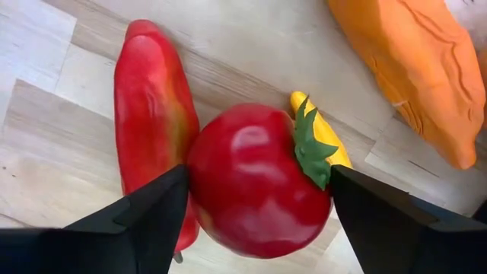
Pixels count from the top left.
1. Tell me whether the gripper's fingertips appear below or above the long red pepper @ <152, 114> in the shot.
below
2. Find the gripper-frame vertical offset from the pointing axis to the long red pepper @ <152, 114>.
up 25 mm
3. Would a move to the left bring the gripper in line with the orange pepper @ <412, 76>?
no
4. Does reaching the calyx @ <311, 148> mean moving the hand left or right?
right
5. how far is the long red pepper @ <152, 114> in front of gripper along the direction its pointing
15 mm
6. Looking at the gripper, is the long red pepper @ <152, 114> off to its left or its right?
left
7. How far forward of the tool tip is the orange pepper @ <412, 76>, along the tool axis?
21 mm
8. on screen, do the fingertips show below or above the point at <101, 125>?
below
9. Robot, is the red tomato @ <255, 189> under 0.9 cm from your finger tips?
no
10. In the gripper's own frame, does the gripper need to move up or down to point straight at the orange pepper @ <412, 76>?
up
